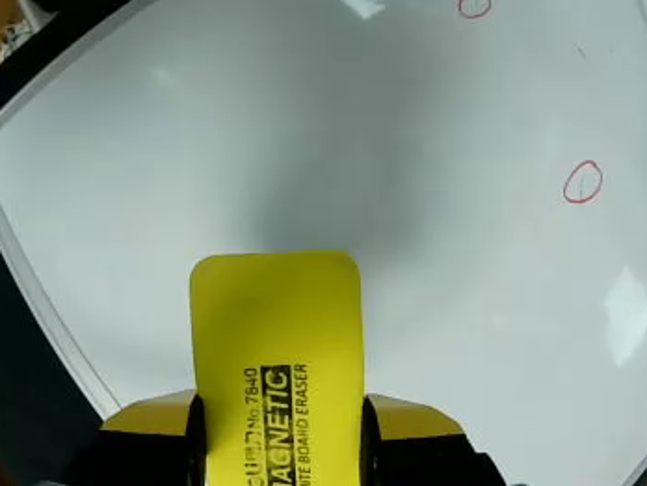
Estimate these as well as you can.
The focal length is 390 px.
Which one's nearer, pixel column 465, row 367 or pixel column 443, row 436?
a: pixel column 443, row 436
b: pixel column 465, row 367
a: pixel column 443, row 436
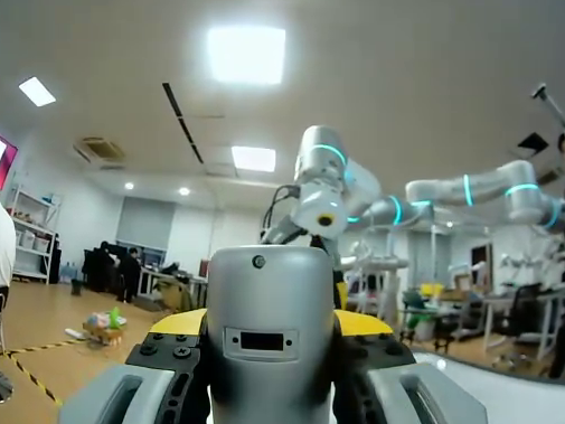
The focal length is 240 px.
Which one's nearer, pixel column 168, row 76 or the probe at column 270, row 349?
a: the probe at column 270, row 349
b: pixel column 168, row 76
a: the probe at column 270, row 349
